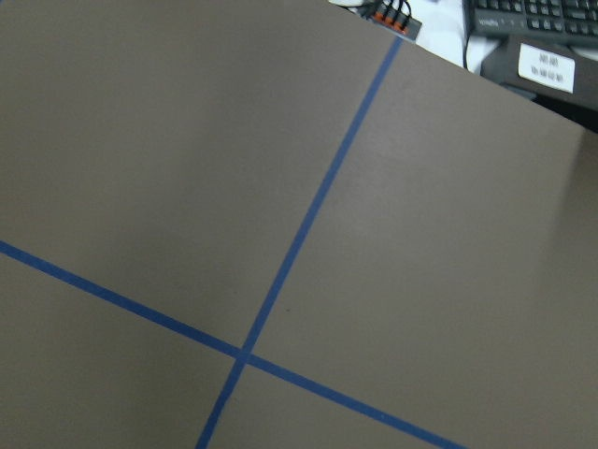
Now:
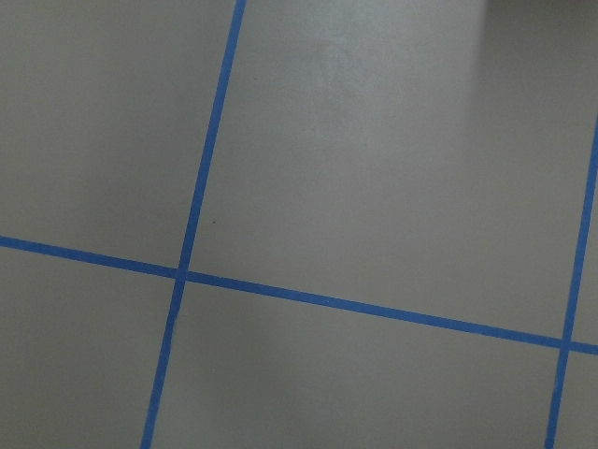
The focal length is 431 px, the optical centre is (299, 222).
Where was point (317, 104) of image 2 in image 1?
[406, 222]
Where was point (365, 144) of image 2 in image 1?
[443, 270]
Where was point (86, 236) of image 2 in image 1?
[160, 293]
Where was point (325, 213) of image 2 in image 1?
[395, 328]
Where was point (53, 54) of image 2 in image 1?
[179, 117]
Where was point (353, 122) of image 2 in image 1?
[436, 247]
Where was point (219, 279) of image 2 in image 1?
[279, 369]
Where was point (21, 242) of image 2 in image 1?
[93, 284]
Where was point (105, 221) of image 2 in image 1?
[183, 283]
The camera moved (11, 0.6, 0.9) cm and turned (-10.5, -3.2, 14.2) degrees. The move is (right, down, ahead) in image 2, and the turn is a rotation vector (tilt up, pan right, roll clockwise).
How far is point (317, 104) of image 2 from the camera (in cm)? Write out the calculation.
Match in image 1: (406, 222)
Lens distortion: small
Corrected for the turn = (406, 222) rotated by (10.5, 3.2, -14.2) degrees = (421, 112)
Shift in x = 421 - 317 = 104 px
Pixels from centre = 421 - 299 = 122 px
Depth = (focal length · move right - pixels from centre · move ahead) / shift = (431 · 11 - 122 · 0.9) / 104 = (4741 - 109.8) / 104 = 4631.2 / 104 = 44.5 cm
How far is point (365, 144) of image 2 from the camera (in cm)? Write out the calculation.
Match in image 1: (443, 270)
Lens distortion: small
Corrected for the turn = (443, 270) rotated by (10.5, 3.2, -14.2) degrees = (469, 151)
Shift in x = 469 - 365 = 104 px
Pixels from centre = 469 - 299 = 170 px
Depth = (focal length · move right - pixels from centre · move ahead) / shift = (431 · 11 - 170 · 0.9) / 104 = (4741 - 153) / 104 = 4588 / 104 = 44.1 cm
